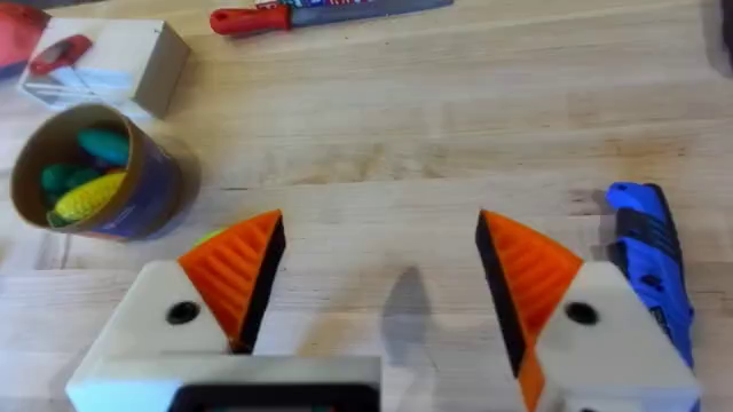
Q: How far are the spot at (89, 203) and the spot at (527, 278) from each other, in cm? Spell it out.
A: forty centimetres
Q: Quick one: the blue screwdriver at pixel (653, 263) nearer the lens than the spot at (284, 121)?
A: yes
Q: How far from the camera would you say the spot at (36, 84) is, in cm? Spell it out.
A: fifty-four centimetres
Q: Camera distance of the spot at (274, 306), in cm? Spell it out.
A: forty-three centimetres
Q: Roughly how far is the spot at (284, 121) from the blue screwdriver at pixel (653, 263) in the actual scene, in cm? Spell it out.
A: forty centimetres
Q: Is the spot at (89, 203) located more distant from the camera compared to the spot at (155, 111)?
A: no
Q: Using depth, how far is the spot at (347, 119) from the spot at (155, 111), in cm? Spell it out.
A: twenty-five centimetres
